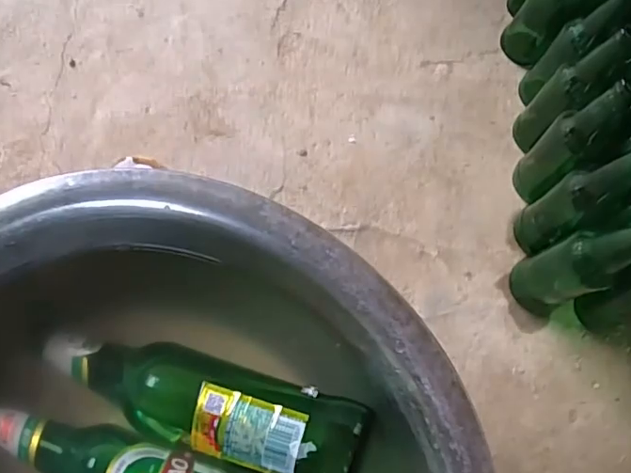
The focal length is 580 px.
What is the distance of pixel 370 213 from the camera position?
0.690 m

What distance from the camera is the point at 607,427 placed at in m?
0.639

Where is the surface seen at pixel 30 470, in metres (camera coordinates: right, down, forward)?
(-0.208, 0.152, 0.349)

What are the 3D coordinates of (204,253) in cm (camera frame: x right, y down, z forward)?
(-7.2, 0.9, 37.2)

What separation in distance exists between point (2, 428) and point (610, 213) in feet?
1.957

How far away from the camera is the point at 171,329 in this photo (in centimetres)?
42.0

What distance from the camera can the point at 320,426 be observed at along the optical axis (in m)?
0.348

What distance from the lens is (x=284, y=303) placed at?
1.242 feet

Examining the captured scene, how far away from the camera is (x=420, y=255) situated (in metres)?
0.682

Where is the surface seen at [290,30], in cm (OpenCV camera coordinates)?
(-4.1, -28.0, 75.2)

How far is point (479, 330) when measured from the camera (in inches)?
25.87

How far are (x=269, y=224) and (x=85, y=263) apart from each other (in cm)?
16.6

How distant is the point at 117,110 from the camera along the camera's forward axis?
0.697 meters

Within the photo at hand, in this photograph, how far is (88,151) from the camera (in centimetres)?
68.1
